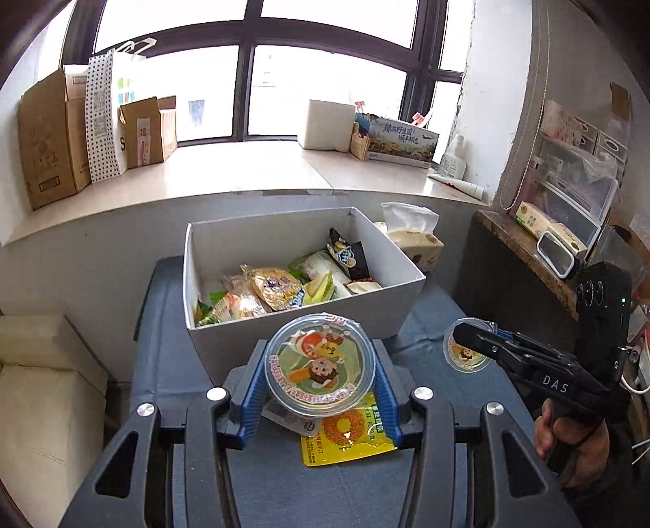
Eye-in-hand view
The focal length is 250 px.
Operator: Need depth of the spot at column 410, row 100 from the camera. Use mm. Reply in plain English.
Robot: I'd estimate 833 mm.
Operator: Give me the range from the camera to the white box seen at column 237, row 349. Use mm. Reply in plain English.
Robot: It's roughly 242 mm from the lens.
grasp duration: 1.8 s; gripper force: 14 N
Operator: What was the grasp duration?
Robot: The grasp duration was 1.8 s.
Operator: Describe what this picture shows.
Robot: A gripper holds a round container with a cartoon lid in front of an open box of packaged snacks on a blue-covered surface, with a curved windowsill behind and a hand holding a black device on the right.
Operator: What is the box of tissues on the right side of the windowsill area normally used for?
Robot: It holds tissues for wiping hands, faces or small spills.
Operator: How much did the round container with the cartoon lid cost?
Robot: Can't tell from the photo.
